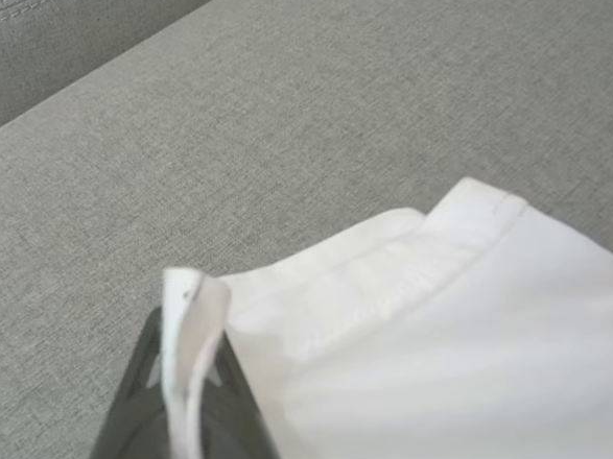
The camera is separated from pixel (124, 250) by 16.5 centimetres.
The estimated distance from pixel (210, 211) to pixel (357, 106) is 7.4 centimetres.
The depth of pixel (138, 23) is 33.1 centimetres.
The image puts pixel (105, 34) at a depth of 31.6 centimetres.
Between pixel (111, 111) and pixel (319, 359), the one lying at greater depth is pixel (111, 111).
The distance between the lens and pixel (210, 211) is 17.8 centimetres.
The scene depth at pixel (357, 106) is 21.2 centimetres.
